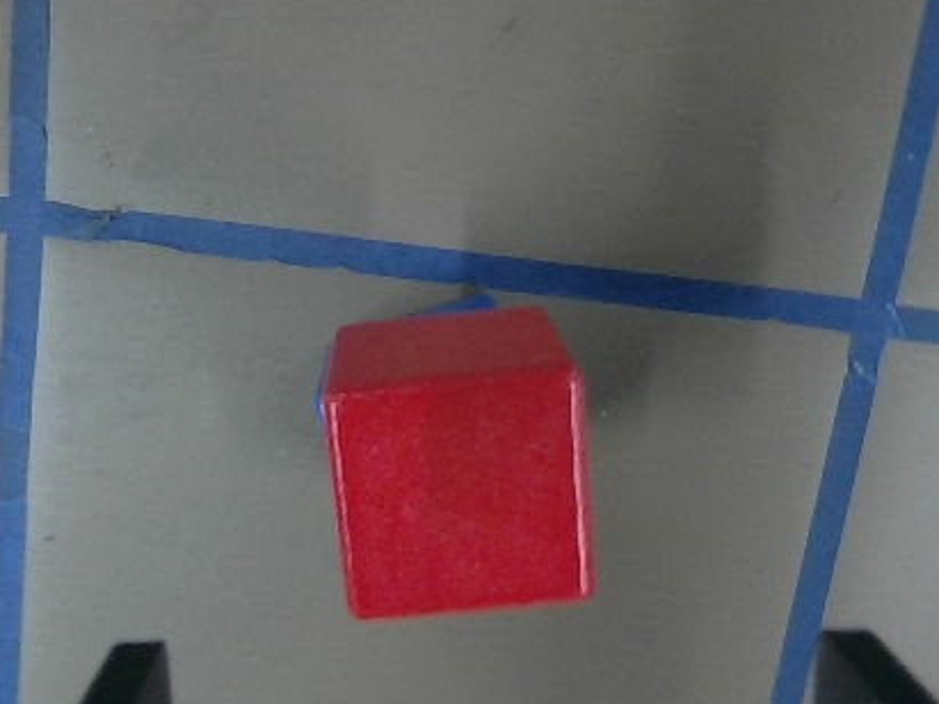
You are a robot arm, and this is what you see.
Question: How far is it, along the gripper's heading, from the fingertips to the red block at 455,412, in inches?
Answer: 1.8 in

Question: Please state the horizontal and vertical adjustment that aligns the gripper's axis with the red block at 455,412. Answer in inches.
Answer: Left 0.1 in; up 1.1 in

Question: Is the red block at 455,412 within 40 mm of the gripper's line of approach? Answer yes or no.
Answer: Yes

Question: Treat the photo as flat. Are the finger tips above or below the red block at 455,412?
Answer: Below

